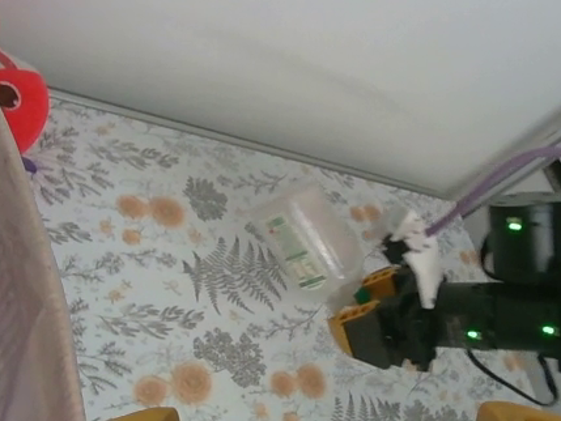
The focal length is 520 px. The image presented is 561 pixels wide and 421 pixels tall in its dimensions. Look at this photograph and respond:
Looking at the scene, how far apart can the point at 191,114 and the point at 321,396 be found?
41.4cm

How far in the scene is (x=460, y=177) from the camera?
1.04 metres

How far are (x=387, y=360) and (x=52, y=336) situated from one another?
32.9cm

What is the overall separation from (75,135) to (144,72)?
131 mm

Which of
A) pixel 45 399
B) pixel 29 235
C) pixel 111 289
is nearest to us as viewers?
pixel 45 399

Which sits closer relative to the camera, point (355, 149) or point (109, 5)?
point (109, 5)

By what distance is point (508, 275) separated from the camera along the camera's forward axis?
369mm

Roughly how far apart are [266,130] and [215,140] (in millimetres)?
116

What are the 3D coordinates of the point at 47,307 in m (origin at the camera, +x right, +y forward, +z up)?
(-0.071, 0.160, -0.030)

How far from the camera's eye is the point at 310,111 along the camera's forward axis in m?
0.78

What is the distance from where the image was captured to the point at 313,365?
58.9 centimetres

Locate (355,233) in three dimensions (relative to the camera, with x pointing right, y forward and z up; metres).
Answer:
(0.112, 0.767, -0.035)

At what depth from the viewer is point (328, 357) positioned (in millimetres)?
609

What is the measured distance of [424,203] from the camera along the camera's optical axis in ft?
3.07

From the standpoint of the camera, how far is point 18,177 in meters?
0.18

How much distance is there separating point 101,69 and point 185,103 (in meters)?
0.12

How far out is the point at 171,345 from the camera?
505 mm

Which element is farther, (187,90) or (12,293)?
(187,90)

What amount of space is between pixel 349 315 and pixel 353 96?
0.42 m

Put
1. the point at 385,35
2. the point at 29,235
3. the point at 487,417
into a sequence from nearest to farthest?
1. the point at 487,417
2. the point at 29,235
3. the point at 385,35

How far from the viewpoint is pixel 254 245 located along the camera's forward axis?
0.64 m

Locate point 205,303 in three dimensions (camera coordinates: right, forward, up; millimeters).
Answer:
(-79, 554, -101)

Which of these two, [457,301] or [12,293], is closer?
[12,293]
